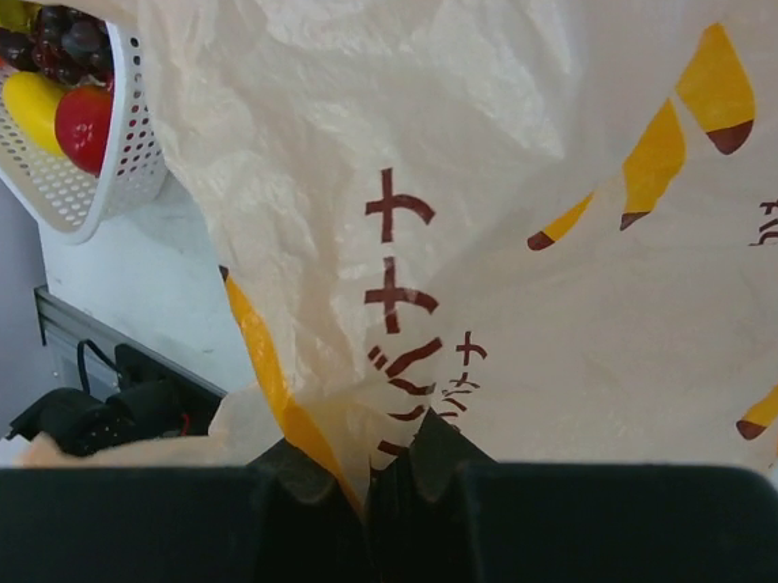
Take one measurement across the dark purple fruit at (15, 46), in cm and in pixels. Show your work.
True span ≈ 3.2 cm
Edge pixels: (10, 65), (19, 33)
Span in pixels = √((19 − 10)² + (65 − 33)²) = 33 px
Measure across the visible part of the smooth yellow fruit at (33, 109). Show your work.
True span ≈ 6.0 cm
Edge pixels: (32, 139), (35, 74)
Span in pixels = √((35 − 32)² + (139 − 74)²) = 65 px
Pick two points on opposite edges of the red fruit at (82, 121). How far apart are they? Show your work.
True span ≈ 6.6 cm
Edge pixels: (75, 164), (88, 86)
Span in pixels = √((88 − 75)² + (164 − 86)²) = 79 px
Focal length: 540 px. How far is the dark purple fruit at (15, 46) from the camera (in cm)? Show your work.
Distance from the camera = focal length × true span / span in pixels = 540 × 3.2 / 33 = 52.4 cm
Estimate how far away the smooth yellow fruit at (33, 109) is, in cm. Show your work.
Distance from the camera = focal length × true span / span in pixels = 540 × 6.0 / 65 = 49.8 cm
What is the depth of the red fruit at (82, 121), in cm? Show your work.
Distance from the camera = focal length × true span / span in pixels = 540 × 6.6 / 79 = 45.1 cm
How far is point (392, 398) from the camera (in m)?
0.080
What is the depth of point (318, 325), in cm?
8.0
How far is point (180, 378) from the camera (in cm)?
58.2
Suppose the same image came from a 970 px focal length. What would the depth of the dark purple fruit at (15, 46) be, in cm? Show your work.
Distance from the camera = focal length × true span / span in pixels = 970 × 3.2 / 33 = 94.1 cm
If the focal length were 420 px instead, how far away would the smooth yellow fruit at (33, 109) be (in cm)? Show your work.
Distance from the camera = focal length × true span / span in pixels = 420 × 6.0 / 65 = 38.8 cm
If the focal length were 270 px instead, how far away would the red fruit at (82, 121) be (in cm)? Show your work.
Distance from the camera = focal length × true span / span in pixels = 270 × 6.6 / 79 = 22.6 cm
